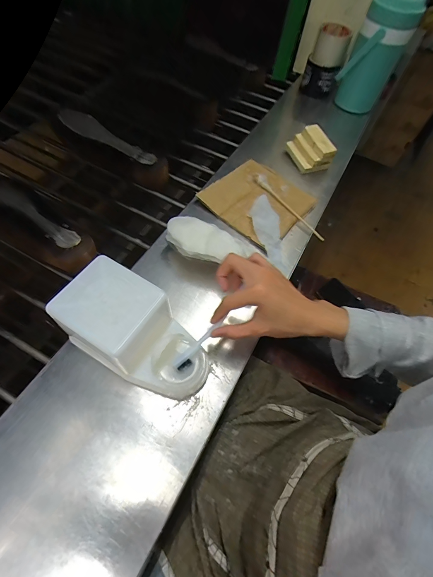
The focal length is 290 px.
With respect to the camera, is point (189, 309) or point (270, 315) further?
point (189, 309)

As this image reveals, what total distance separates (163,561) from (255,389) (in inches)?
11.12

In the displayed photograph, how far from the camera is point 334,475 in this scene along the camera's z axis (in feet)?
1.113

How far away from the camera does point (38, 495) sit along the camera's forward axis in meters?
0.322

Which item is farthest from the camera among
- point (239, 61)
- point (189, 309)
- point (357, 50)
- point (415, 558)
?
point (239, 61)

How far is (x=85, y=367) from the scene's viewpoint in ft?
1.271

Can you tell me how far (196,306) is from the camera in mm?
453

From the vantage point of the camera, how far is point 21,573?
11.50 inches

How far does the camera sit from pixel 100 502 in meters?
0.324

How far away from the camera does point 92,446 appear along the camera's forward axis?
0.350 meters

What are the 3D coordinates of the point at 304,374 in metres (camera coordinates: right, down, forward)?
(0.196, 0.194, 0.646)

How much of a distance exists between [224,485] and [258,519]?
0.334ft

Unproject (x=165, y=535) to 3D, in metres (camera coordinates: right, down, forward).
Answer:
(-0.080, 0.391, 0.456)

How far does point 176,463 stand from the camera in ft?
1.143

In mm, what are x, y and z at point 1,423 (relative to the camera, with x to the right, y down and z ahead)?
(-263, 165, 352)

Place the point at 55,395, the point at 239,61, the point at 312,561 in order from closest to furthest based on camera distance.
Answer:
the point at 312,561 → the point at 55,395 → the point at 239,61

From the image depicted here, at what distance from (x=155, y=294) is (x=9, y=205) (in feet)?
1.161

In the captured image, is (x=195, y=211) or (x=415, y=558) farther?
(x=195, y=211)

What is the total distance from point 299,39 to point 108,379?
953mm

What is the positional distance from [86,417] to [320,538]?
0.964 ft

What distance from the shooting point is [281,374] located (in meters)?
0.539

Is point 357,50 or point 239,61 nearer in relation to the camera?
point 357,50

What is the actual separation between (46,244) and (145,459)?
36.2cm
